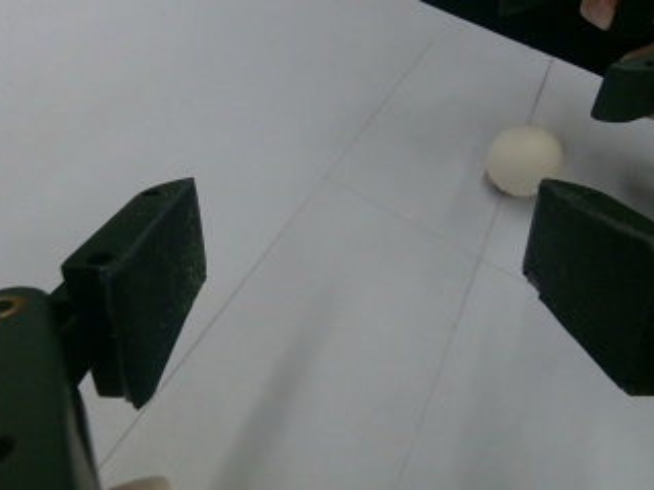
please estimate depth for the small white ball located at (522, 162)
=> I'd estimate 9.3 inches.
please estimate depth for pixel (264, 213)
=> I'd estimate 8.6 inches.
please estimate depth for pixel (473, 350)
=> I'd estimate 7.6 inches.
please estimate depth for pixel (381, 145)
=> I'd estimate 10.5 inches.
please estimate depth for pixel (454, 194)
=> I'd estimate 9.9 inches.
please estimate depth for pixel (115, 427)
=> I'd estimate 5.9 inches.
